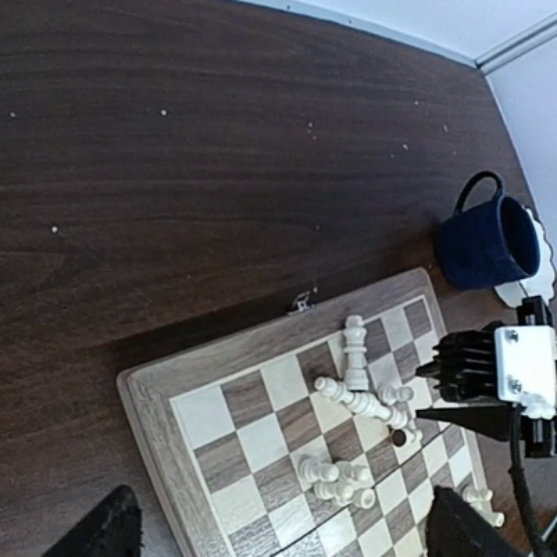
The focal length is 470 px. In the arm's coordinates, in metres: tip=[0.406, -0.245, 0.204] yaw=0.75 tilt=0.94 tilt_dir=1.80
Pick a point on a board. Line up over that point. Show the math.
Board: pixel (227, 414)
Where the gripper would land: (97, 456)
Error right in the picture ≈ 0.072 m
Error up in the picture ≈ 0.030 m
Picture right, in the arm's axes = (cos(yaw), sin(yaw)) = (cos(0.75), sin(0.75)) = (0.732, 0.682)
Picture up, in the arm's axes = (-sin(yaw), cos(yaw)) = (-0.682, 0.732)
Move = error right × picture right + error up × picture up = 0.072 × (0.732, 0.682) + 0.030 × (-0.682, 0.732) = (0.032, 0.071) m
Goal = tip + move = (0.406, -0.245) + (0.032, 0.071) = (0.438, -0.174) m
Distance to move = √(0.032² + 0.071²) = 0.078 m
Lined up already (within 0.02 m)? 0.078 ≥ 0.02, so no
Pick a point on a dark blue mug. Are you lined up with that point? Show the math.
Dark blue mug: pixel (485, 245)
Where the gripper would land: (97, 456)
Error right in the picture ≈ 0.318 m
Error up in the picture ≈ 0.189 m
Picture right, in the arm's axes = (cos(yaw), sin(yaw)) = (cos(0.75), sin(0.75)) = (0.732, 0.682)
Picture up, in the arm's axes = (-sin(yaw), cos(yaw)) = (-0.682, 0.732)
Move = error right × picture right + error up × picture up = 0.318 × (0.732, 0.682) + 0.189 × (-0.682, 0.732) = (0.104, 0.355) m
Goal = tip + move = (0.406, -0.245) + (0.104, 0.355) = (0.510, 0.110) m
Distance to move = √(0.104² + 0.355²) = 0.370 m
Lined up (within 0.02 m)? 0.370 ≥ 0.02, so no
